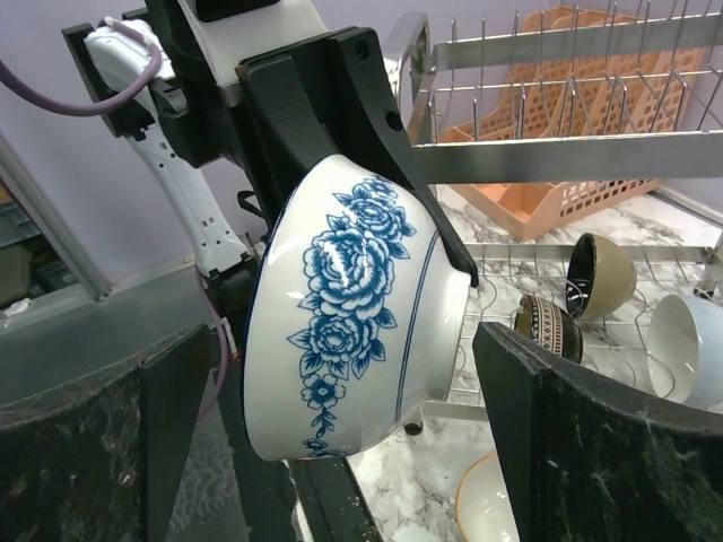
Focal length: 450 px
<question>L/R offset to the white bowl at (359, 302) from the tips?</question>
<answer>Right: 0.2 in.</answer>
